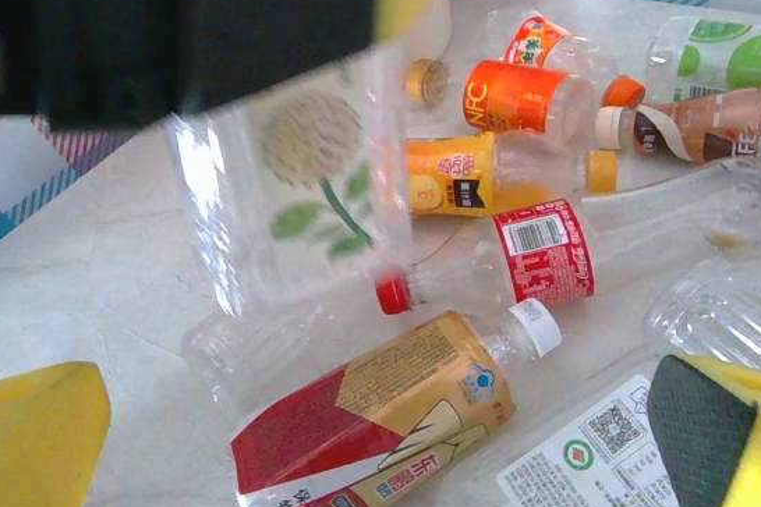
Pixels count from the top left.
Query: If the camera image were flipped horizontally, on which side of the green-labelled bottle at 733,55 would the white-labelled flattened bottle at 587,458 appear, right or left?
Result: right
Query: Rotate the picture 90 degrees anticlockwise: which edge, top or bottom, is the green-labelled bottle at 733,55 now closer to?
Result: top
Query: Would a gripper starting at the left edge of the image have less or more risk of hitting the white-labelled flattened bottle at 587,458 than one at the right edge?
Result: less
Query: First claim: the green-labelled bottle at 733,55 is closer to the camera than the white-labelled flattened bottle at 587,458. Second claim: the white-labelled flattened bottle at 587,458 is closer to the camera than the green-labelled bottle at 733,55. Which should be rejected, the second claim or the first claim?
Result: the first claim
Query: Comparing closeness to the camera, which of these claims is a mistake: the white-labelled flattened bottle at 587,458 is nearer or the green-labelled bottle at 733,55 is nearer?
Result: the green-labelled bottle is nearer
